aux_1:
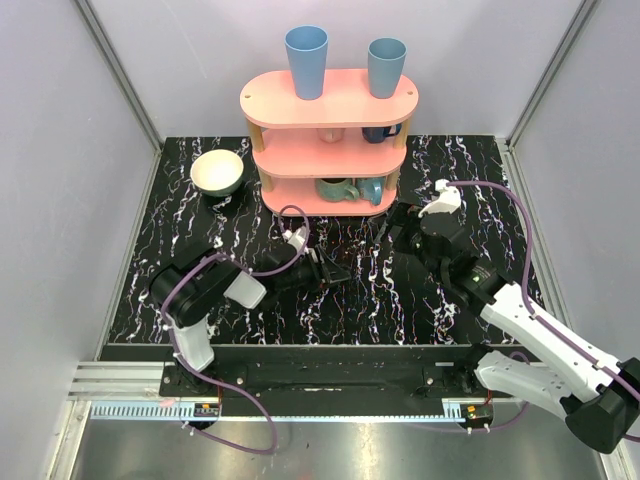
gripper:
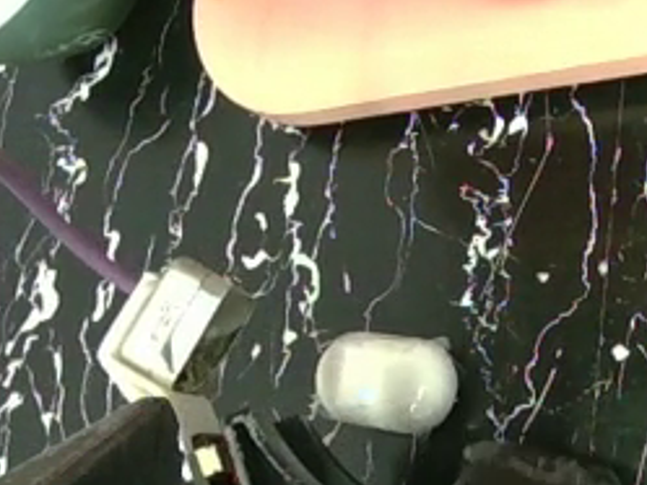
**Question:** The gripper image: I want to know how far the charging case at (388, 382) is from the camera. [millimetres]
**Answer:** 423

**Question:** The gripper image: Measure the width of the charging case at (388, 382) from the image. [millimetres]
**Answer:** 39

